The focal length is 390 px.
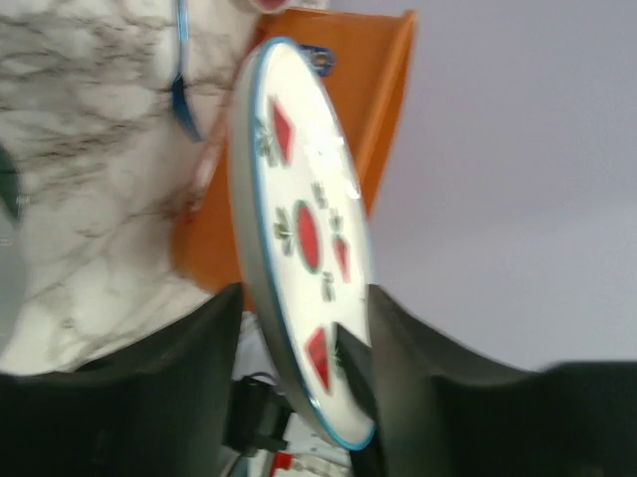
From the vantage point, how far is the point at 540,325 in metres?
0.719

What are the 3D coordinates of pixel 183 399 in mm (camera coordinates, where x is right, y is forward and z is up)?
(-29, 81, -33)

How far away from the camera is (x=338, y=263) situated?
26.1cm

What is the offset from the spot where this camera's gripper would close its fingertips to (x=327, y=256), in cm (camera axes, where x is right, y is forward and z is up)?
(1.1, 9.5, 1.0)

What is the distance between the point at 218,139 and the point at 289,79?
0.247 meters

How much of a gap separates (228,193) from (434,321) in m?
0.534

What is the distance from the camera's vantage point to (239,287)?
0.141 meters

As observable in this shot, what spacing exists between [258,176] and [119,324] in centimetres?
29.6

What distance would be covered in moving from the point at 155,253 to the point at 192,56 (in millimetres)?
186

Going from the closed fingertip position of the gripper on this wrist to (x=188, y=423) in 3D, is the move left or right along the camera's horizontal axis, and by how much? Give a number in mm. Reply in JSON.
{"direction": "left", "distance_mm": 22}

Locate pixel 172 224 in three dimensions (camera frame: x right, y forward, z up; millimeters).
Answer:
(-150, 392, 19)

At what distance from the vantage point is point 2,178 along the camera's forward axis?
0.196 metres

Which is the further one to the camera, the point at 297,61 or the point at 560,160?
the point at 560,160

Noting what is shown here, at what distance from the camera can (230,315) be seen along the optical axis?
0.120 meters

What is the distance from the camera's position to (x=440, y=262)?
0.737 metres

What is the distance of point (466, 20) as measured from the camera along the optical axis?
0.647 meters

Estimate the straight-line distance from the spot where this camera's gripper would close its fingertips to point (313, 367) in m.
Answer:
0.038

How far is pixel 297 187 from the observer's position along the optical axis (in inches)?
8.31

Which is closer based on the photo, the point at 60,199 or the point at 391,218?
the point at 60,199

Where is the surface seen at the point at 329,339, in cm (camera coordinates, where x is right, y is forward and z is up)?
(0.5, 21.4, -5.3)

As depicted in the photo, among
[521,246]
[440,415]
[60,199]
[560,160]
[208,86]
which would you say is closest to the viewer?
[440,415]

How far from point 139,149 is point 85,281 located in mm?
112

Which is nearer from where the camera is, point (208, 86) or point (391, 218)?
point (208, 86)

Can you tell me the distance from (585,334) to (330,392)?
71.6 centimetres

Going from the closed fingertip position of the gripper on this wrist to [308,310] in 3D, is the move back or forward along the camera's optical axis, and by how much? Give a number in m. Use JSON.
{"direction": "forward", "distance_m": 0.042}

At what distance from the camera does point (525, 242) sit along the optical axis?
2.280 feet

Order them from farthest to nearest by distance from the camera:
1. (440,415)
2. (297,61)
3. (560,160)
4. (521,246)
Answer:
(521,246), (560,160), (297,61), (440,415)
